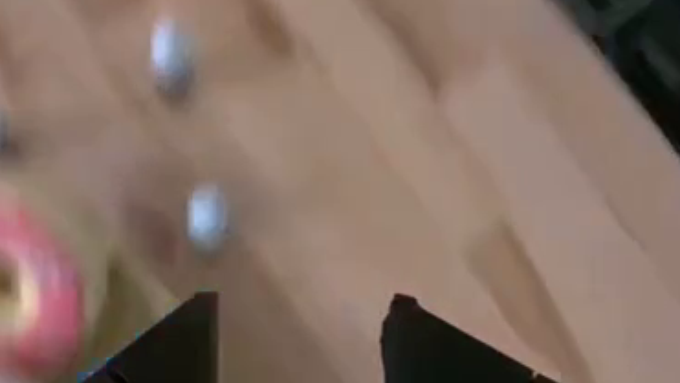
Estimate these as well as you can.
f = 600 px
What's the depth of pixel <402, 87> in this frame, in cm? 31.4 cm or so.
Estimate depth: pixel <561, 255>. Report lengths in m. I'd say 0.313 m.
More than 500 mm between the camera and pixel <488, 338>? No.
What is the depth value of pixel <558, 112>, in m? About 0.333 m from the camera.
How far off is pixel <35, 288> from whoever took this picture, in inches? 8.1 in or so.
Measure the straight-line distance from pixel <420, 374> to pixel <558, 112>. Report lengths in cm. roughly 27.3 cm
